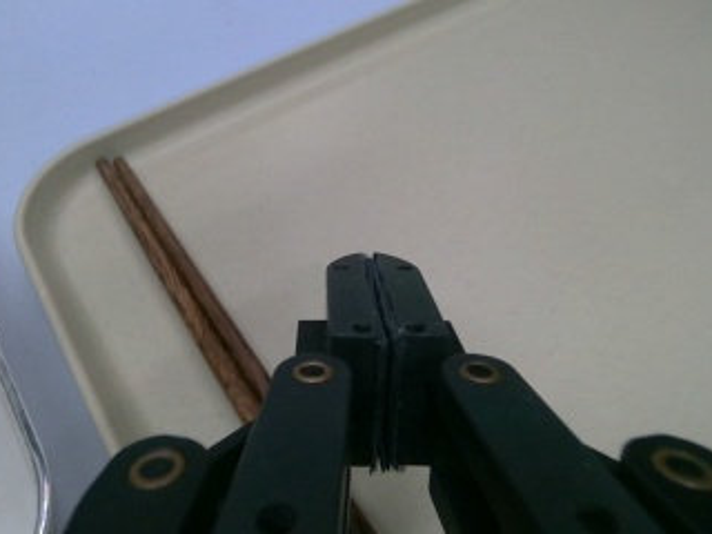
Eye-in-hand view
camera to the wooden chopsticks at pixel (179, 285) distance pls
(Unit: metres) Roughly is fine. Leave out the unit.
0.14
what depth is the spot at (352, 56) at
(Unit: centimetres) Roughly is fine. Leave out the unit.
21
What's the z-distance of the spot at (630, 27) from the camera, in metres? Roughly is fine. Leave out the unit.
0.23
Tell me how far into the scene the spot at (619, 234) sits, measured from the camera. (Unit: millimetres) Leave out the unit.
161
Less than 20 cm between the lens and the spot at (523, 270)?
Yes
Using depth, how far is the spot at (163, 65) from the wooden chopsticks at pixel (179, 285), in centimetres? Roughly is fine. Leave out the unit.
12
